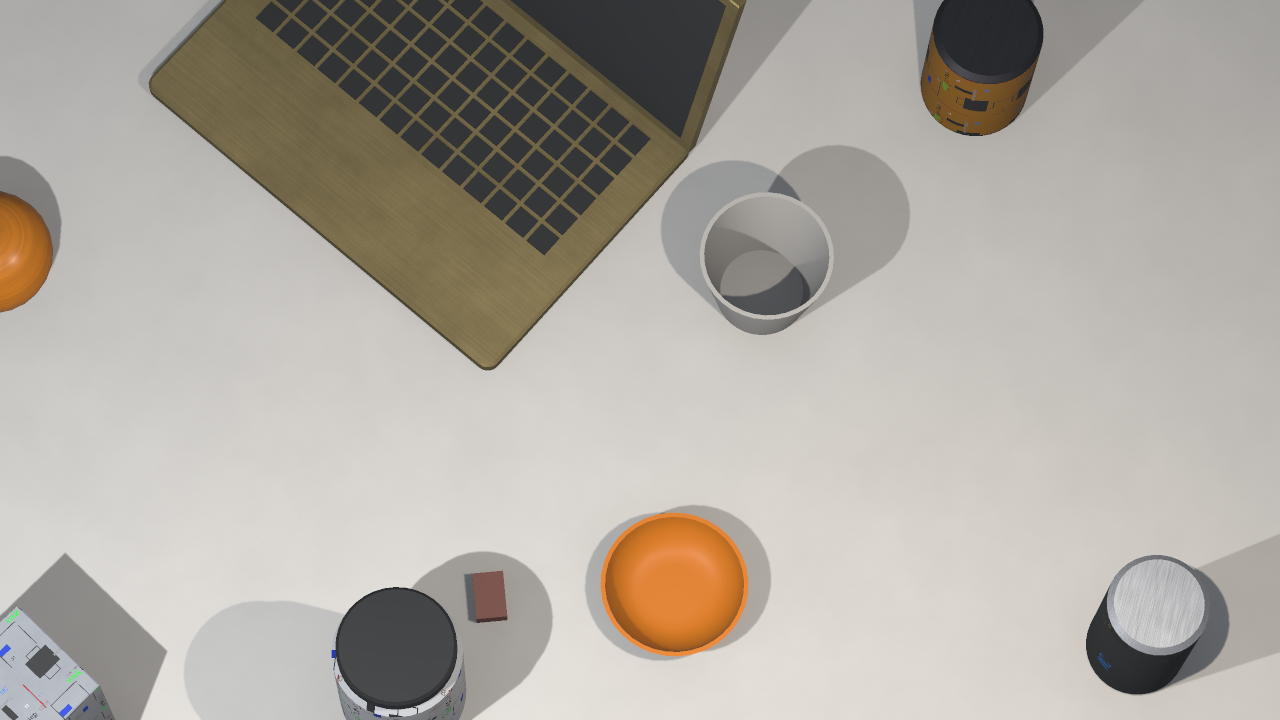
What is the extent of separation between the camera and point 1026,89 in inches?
115.59

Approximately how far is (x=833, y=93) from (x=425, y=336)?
1.084 ft

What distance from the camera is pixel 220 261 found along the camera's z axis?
2.94 meters

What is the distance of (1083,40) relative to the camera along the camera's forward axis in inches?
118.30

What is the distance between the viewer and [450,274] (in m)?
2.93

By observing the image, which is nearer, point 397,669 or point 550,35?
point 397,669

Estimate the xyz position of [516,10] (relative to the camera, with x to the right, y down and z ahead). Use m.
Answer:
(-0.085, -0.241, 2.988)

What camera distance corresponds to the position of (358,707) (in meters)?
2.75

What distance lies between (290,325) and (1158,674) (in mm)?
629

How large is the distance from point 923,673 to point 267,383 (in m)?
0.48

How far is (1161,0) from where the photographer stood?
301.5cm

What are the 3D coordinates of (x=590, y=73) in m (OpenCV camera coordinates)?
(-0.034, -0.197, 2.978)

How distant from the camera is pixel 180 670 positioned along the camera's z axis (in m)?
2.86

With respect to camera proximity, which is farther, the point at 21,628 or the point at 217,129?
the point at 217,129

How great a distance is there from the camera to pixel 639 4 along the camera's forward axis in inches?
113.08
